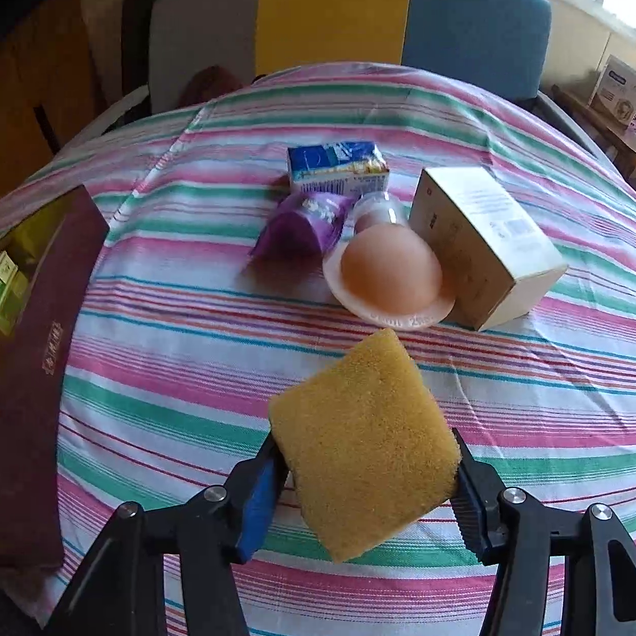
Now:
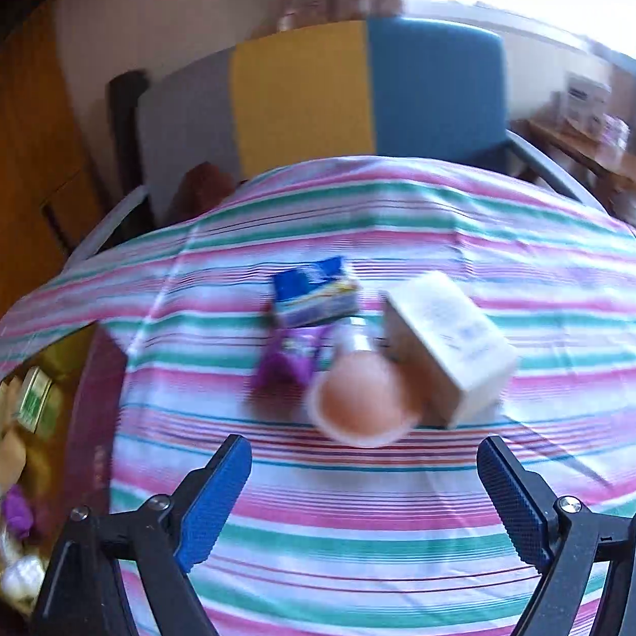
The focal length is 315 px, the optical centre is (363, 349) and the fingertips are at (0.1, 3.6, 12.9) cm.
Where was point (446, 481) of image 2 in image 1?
[473, 388]
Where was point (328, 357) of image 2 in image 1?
[348, 234]
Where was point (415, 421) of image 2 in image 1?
[445, 314]
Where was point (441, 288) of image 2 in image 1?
[485, 181]
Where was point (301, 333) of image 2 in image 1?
[322, 197]
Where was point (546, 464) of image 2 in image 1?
[571, 391]
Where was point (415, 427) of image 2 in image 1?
[443, 322]
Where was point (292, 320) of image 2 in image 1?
[309, 191]
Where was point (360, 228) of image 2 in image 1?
[389, 126]
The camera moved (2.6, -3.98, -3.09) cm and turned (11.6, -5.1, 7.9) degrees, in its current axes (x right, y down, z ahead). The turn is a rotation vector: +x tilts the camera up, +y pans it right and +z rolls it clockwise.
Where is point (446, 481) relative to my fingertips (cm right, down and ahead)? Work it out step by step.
Same point in image 1: (473, 388)
Lens distortion: large, but it has little effect on this depth
With the camera's turn undone = (473, 388) rotated by (-11.6, 5.1, -7.9) degrees = (521, 439)
Disparity in x = 521 - 446 = 75 px
Pixels from centre = 521 - 363 = 158 px
Depth = (focal length * move right - pixels from centre * move ahead) / disparity = (315 * 2.6 - 158 * (-3.09)) / 75 = (819 - (-488.22)) / 75 = 1307.22 / 75 = 17.4 cm
Right of the camera ≈ 5.0 cm
Down from the camera ≈ 8.0 cm
From the fingertips = (right, down, depth) - fingertips = (5.0, 8.0, 17.4) - (0.1, 3.6, 12.9) = (4.9, 4.4, 4.5) cm
Is that point where the fingertips would close? no
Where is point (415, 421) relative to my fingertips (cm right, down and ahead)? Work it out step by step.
Same point in image 1: (445, 314)
Lens distortion: small
With the camera's turn undone = (445, 314) rotated by (-11.6, 5.1, -7.9) degrees = (474, 365)
Disparity in x = 474 - 415 = 59 px
Pixels from centre = 474 - 363 = 111 px
Depth = (focal length * move right - pixels from centre * move ahead) / disparity = (315 * 2.6 - 111 * (-3.09)) / 59 = (819 - (-342.99)) / 59 = 1161.99 / 59 = 19.7 cm
Right of the camera ≈ 3.4 cm
Down from the camera ≈ 4.7 cm
From the fingertips = (right, down, depth) - fingertips = (3.4, 4.7, 19.7) - (0.1, 3.6, 12.9) = (3.3, 1.1, 6.8) cm
Is that point where the fingertips would close? no
